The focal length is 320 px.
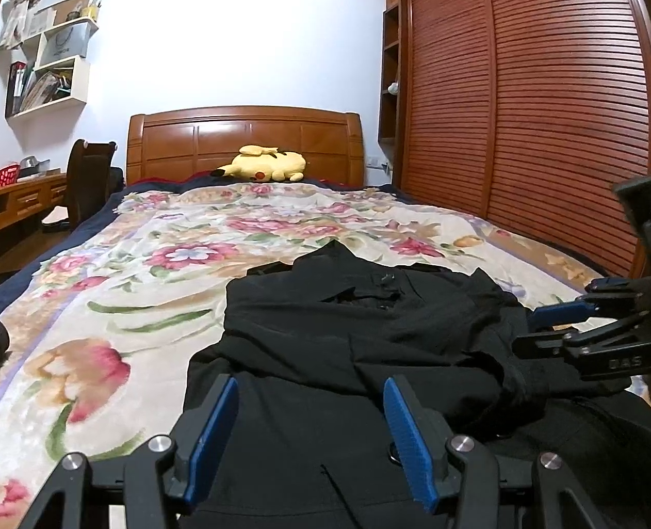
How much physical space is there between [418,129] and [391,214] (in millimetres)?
760

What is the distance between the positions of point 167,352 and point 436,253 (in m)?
0.623

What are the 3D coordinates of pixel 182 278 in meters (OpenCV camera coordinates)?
(-0.251, 0.020, 0.521)

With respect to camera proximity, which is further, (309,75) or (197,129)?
(309,75)

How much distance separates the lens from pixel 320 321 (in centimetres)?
36.1

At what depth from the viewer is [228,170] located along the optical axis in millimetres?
1536

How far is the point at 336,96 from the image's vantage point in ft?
6.351

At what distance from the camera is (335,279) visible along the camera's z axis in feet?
1.588

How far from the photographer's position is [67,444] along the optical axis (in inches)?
6.65

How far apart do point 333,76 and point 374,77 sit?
30.6 centimetres

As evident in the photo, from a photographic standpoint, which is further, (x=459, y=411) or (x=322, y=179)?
(x=322, y=179)

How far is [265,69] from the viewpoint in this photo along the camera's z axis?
5.725 feet

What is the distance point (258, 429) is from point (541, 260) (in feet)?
2.489

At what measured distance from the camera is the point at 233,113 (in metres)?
1.734

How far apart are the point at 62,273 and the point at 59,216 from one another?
0.964 meters

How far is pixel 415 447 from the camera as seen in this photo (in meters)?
0.071

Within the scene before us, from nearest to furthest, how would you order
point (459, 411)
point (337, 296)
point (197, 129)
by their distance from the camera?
point (459, 411) → point (337, 296) → point (197, 129)

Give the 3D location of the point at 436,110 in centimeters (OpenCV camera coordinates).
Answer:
(56.4, -79.3, 141.4)

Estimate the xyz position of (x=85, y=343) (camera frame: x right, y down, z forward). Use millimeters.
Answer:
(-303, 91, 307)

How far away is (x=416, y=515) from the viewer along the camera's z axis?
141 mm

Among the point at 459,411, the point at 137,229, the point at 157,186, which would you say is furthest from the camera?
the point at 157,186

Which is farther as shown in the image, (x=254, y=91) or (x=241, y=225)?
(x=254, y=91)

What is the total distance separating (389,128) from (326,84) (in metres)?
0.515
